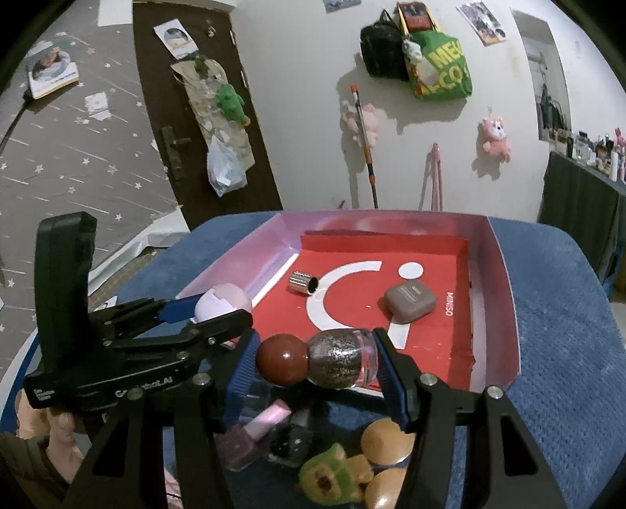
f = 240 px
> Please determine how far apart pixel column 285, row 427 and pixel column 259, row 71 are. In centimetres, please.
about 170.9 cm
> Verify: pixel column 422, row 367 has smaller depth from the camera than pixel column 285, row 427.
no
> depth from camera for pixel column 287, row 73
In centimetres, please.
about 107.0 cm
> Tell me if pixel column 281, row 425 is farther away than pixel column 378, row 224.
no
> Can you tell how far pixel column 259, row 71 is from the camera? In centimetres, please.
about 109.8 cm
> How far away from the viewer does pixel column 340, row 92 sit? In centimetres, please.
about 107.1 cm
> Let me check the distance from pixel column 281, row 425 to pixel column 422, row 367. In centimetres, please.
about 12.6 cm
